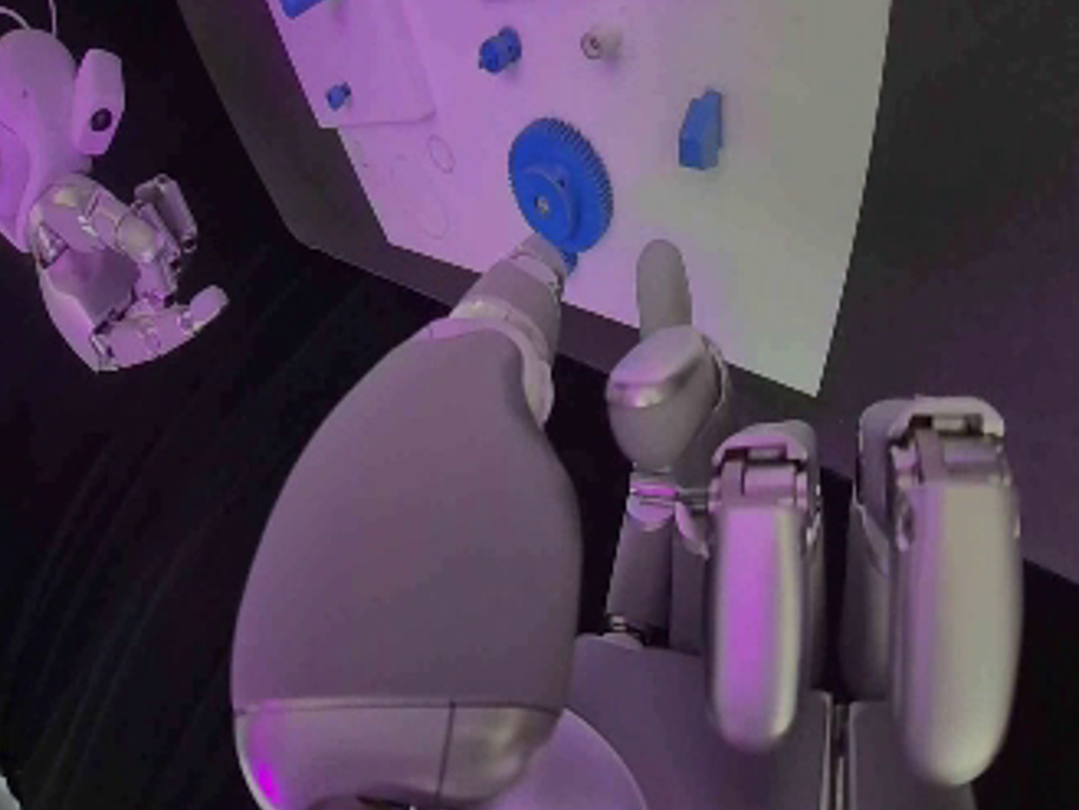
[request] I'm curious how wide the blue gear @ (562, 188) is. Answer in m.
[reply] 0.059 metres
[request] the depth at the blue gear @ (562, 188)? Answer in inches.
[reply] 8.3 inches
